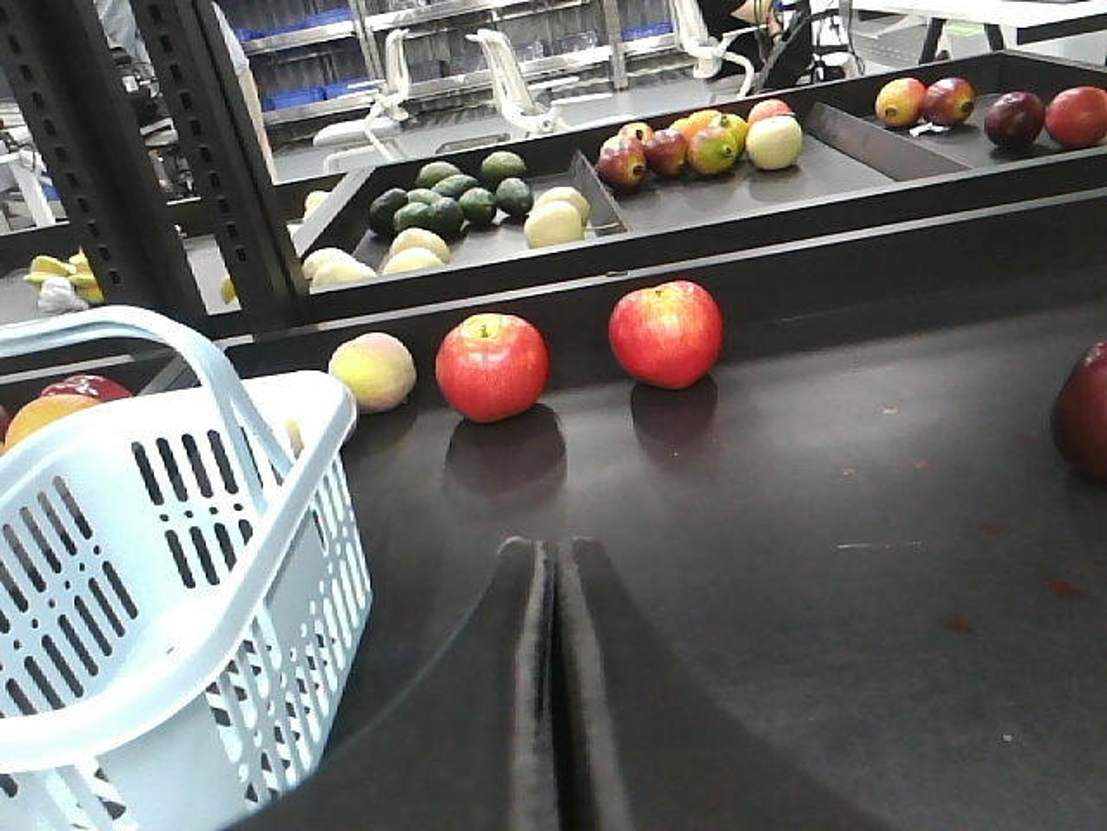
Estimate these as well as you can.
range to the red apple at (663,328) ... 70.9 centimetres
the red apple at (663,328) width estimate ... 9.6 centimetres
